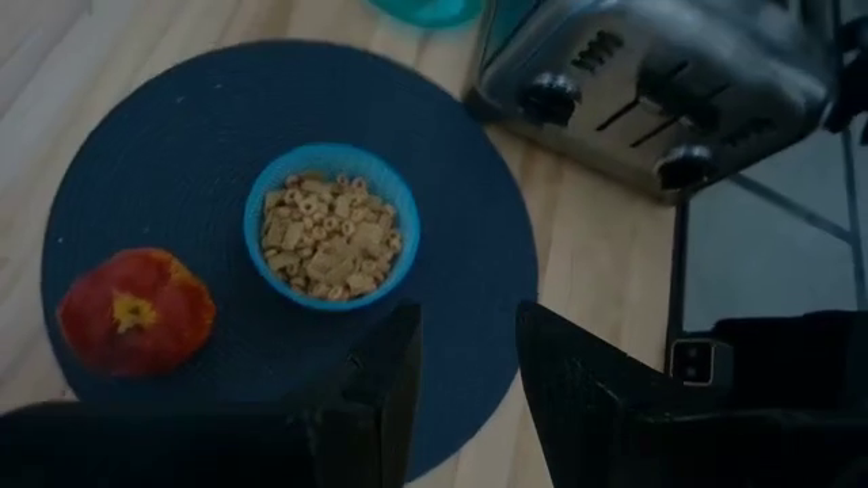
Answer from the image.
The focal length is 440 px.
Prompt: After exchanging the two side halves of this picture, would the right half contain the red apple at (136,311)?
Response: Yes.

Prompt: Say someone nudges the red apple at (136,311) straight toward the middle of the picture. Would it slide left or right?
Response: Right.

